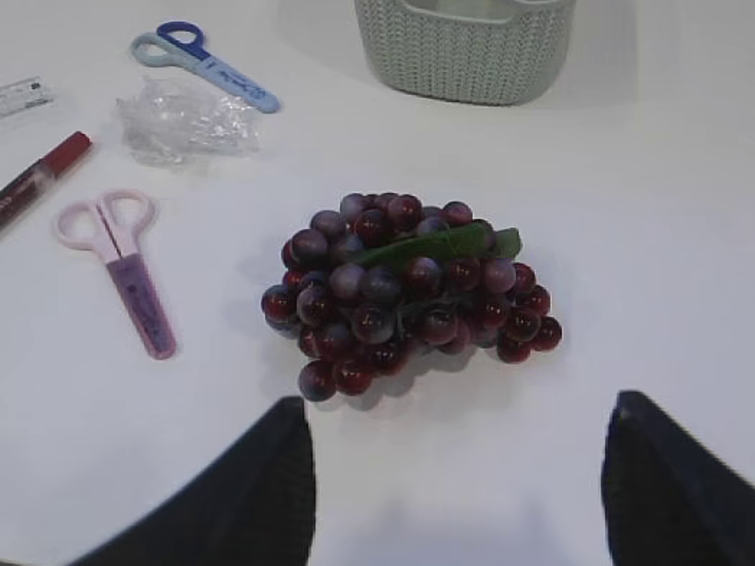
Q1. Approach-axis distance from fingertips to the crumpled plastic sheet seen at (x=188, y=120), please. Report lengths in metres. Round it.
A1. Around 0.37 metres

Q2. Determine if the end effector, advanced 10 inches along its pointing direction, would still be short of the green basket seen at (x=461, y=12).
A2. Yes

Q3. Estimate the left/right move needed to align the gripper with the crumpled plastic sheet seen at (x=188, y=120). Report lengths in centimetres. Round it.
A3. 17 centimetres left

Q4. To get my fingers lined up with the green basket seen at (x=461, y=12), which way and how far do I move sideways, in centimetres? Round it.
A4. 1 centimetre right

